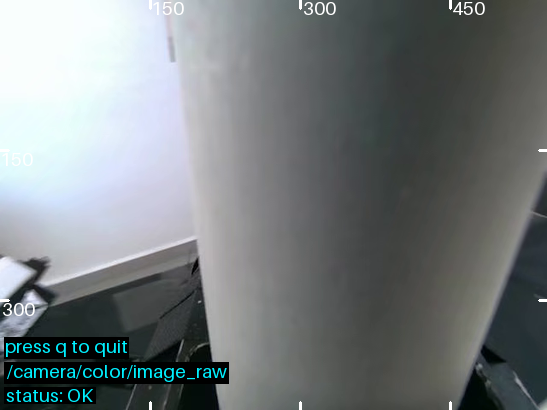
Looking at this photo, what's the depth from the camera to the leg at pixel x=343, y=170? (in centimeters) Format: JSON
{"answer_cm": 4.4}
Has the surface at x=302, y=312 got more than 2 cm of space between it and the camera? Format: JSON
{"answer": true}
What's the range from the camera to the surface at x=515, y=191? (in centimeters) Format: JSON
{"answer_cm": 4.8}
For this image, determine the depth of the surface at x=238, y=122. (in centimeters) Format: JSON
{"answer_cm": 4.6}
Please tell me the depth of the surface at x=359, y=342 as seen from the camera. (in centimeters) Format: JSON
{"answer_cm": 5.4}
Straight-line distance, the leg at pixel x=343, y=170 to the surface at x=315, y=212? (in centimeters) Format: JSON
{"answer_cm": 0.7}
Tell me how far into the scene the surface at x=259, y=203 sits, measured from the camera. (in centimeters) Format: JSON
{"answer_cm": 4.8}
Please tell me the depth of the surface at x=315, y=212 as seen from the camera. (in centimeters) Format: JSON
{"answer_cm": 4.6}
